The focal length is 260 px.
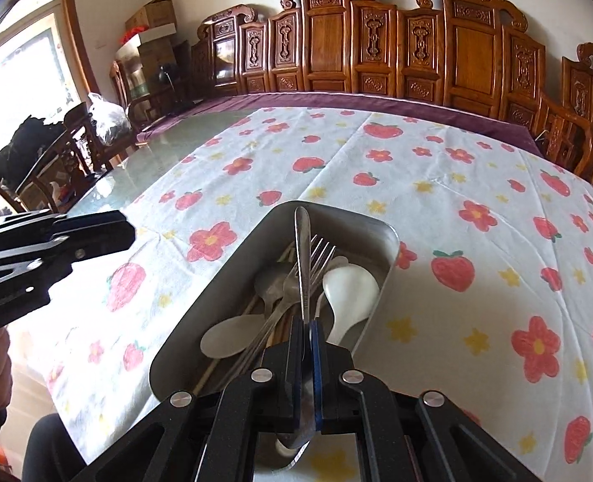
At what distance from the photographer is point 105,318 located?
9.96 inches

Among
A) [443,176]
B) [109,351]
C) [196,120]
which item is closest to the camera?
[109,351]

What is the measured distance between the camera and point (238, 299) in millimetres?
228

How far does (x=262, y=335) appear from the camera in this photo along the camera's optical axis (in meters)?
0.201

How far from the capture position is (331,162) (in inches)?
15.53

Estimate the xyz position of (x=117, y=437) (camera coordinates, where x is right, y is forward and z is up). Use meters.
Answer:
(-0.177, 0.147, -0.183)

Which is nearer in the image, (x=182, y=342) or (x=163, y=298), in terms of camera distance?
(x=182, y=342)

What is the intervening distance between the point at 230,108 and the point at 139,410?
1.333m

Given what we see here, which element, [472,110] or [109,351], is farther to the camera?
[472,110]

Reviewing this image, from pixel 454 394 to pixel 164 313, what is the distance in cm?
28.8

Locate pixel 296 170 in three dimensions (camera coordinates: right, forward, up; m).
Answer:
(-0.001, 0.397, 0.112)

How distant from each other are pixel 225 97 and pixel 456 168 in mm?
1599

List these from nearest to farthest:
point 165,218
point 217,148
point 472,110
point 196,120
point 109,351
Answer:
point 109,351 < point 165,218 < point 217,148 < point 196,120 < point 472,110

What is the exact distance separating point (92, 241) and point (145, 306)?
177mm

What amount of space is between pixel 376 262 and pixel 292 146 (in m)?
0.309

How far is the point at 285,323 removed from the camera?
0.653 ft

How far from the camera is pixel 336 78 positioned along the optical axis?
1.104 meters

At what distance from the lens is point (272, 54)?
3.889 feet

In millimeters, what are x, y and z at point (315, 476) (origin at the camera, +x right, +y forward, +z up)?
(11, 125, -165)

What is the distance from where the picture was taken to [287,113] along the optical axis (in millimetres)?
614

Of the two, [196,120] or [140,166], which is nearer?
[140,166]

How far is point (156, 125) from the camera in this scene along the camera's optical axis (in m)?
1.299

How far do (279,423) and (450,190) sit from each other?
35.8 cm
